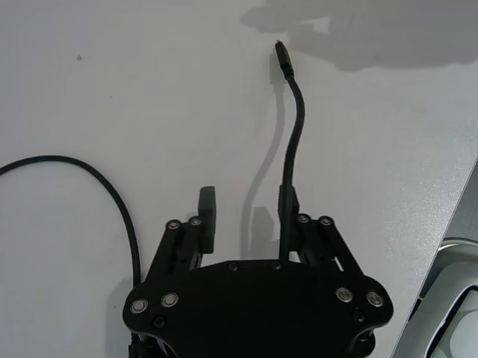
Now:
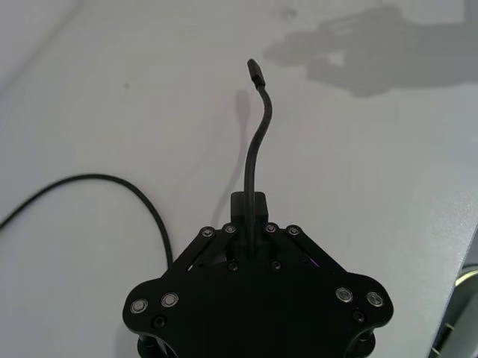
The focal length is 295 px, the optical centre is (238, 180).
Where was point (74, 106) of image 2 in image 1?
[33, 93]
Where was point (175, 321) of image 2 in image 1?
on the gripper
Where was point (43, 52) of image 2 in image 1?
out of view
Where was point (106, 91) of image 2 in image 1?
[69, 76]
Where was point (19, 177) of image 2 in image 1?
out of view
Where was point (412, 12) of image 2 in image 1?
out of view
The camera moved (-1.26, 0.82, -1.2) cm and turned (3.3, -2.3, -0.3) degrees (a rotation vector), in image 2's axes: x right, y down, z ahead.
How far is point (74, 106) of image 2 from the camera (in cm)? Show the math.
In image 1: (33, 93)
Lens distortion: small
With the camera's turn undone = (33, 93) rotated by (-3.3, 2.3, 0.3) degrees = (53, 112)
Shift in x = 53 - 74 = -21 px
Pixels from centre = 53 - 238 = -185 px
Depth = (focal length · move right - pixels from centre · move ahead) / shift = (295 · (-1.26) - (-185) · (-1.2)) / (-21) = (-371.7 - 222) / (-21) = -593.7 / (-21) = 28.3 cm
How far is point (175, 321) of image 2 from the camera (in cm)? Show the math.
In image 1: it moves with the camera, so can't triangulate
Depth ≈ 9.4 cm
